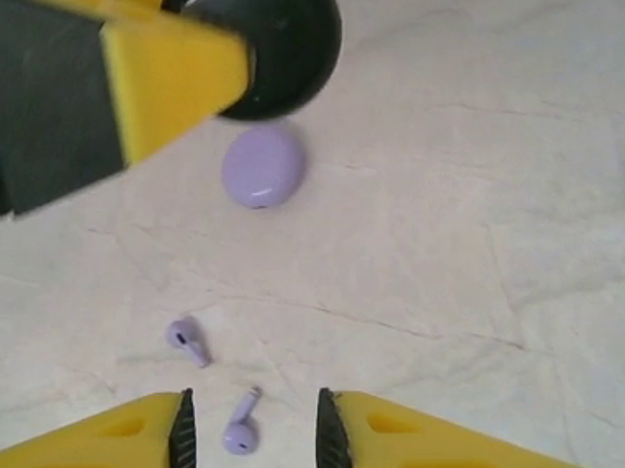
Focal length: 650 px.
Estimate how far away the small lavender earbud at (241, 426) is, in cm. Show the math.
Real size ≈ 2.7 cm
Opposite edges: (239, 454), (243, 400)
Size in the image = √((243 − 239)² + (454 − 400)²) = 54 px
Distance from the camera = focal length × real size / size in the image = 650 × 2.7 / 54 = 32.5 cm
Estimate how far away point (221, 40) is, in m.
0.16
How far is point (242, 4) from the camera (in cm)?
16.0
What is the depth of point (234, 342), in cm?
36.0
